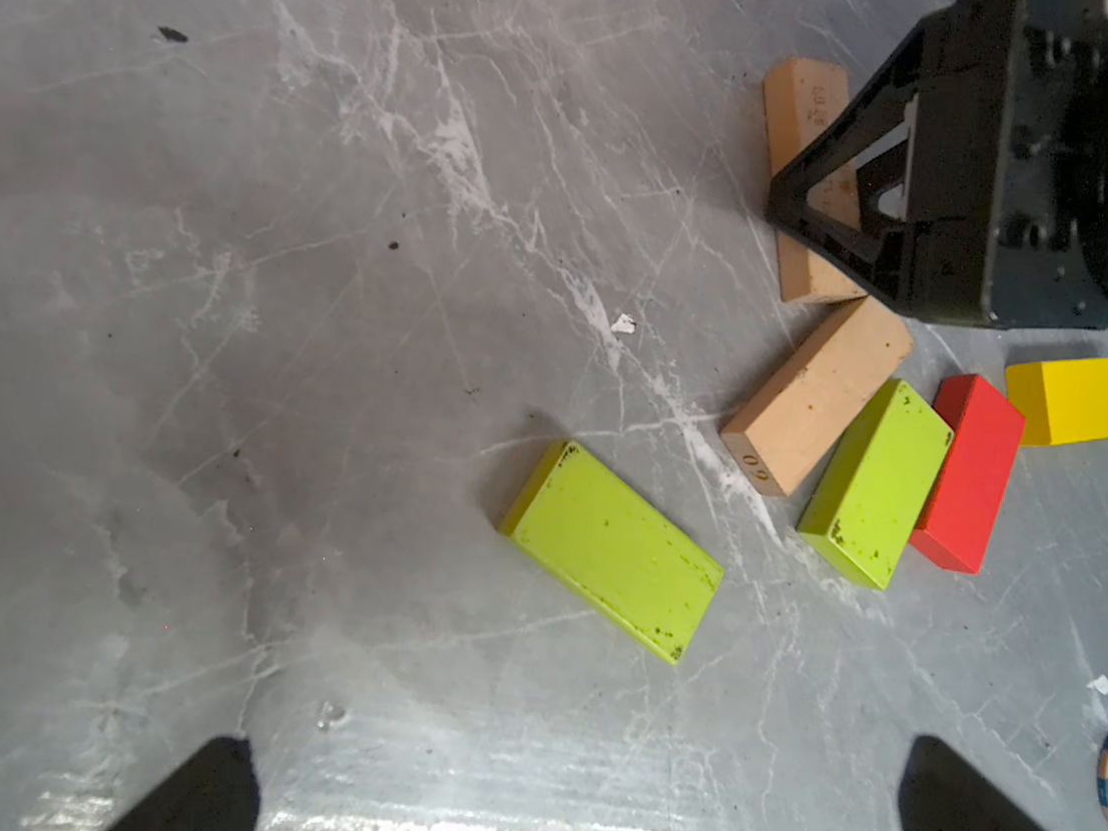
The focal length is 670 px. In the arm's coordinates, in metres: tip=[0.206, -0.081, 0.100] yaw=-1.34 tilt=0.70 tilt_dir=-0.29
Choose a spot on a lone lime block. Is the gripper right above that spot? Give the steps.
Lone lime block: at (612, 547)
Going straight down, the gripper lands at: (438, 641)
Error right in the picture ≈ 0.043 m
Error up in the picture ≈ 0.022 m
Picture right, in the arm's axes = (cos(yaw), sin(yaw)) = (cos(-1.34), sin(-1.34)) = (0.229, -0.973)
Picture up, in the arm's axes = (-sin(yaw), cos(yaw)) = (0.973, 0.229)
Move = error right × picture right + error up × picture up = 0.043 × (0.229, -0.973) + 0.022 × (0.973, 0.229) = (0.031, -0.037) m
Target = tip + move = (0.206, -0.081) + (0.031, -0.037) = (0.237, -0.118) m
Length of the move = √(0.031² + (-0.037)²) = 0.048 m
Lined up (within 0.02 m)? 0.048 ≥ 0.02, so no
